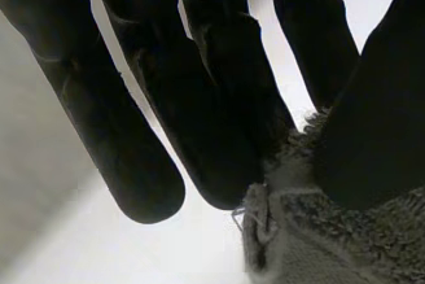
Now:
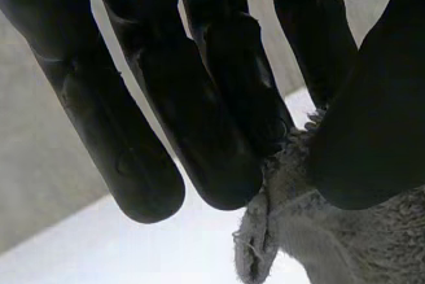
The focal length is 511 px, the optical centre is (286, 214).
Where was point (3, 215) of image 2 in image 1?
out of view
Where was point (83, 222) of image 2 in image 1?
out of view
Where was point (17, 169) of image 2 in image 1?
out of view
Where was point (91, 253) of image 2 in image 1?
out of view
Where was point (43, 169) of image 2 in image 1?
out of view
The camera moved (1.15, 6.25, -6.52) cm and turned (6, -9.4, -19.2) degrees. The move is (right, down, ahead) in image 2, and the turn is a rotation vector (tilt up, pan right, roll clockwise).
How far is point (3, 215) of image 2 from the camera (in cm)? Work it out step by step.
Same point in image 1: out of view, so can't triangulate
Depth ≈ 67.6 cm
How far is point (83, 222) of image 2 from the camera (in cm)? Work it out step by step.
Same point in image 1: out of view, so can't triangulate
Depth ≈ 65.5 cm
